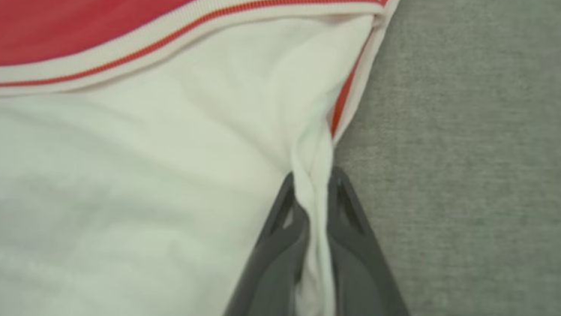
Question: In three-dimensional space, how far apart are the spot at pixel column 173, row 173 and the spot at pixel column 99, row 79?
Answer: 2.0 inches

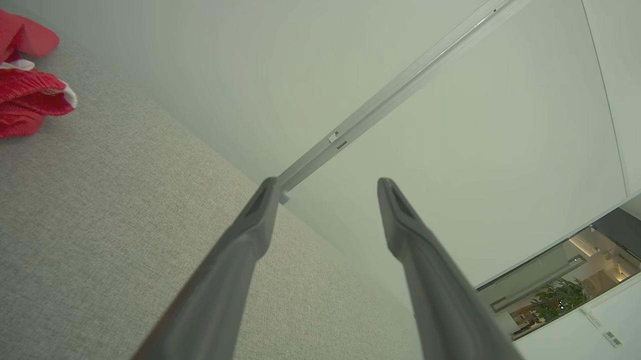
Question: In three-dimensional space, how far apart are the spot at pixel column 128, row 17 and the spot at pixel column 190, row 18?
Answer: 5.5 inches

